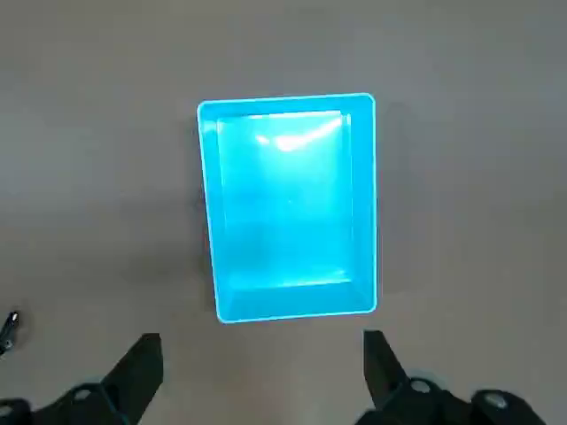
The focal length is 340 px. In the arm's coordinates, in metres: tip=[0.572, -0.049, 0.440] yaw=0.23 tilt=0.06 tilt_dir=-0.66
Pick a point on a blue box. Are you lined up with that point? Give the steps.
Blue box: at (288, 208)
Where the gripper would land: (271, 205)
Offset right in the image ≈ 0.029 m
Offset up in the image ≈ -0.005 m
Image right, in the arm's axes = (cos(yaw), sin(yaw)) = (cos(0.23), sin(0.23)) = (0.974, 0.228)
Image up, in the arm's axes = (-sin(yaw), cos(yaw)) = (-0.228, 0.974)
Move = offset right × image right + offset up × image up = 0.029 × (0.974, 0.228) + (-0.005) × (-0.228, 0.974) = (0.029, 0.002) m
Goal = tip + move = (0.572, -0.049) + (0.029, 0.002) = (0.601, -0.047) m
Distance to move = √(0.029² + 0.002²) = 0.029 m
Lined up (within 0.02 m)? 0.029 ≥ 0.02, so no
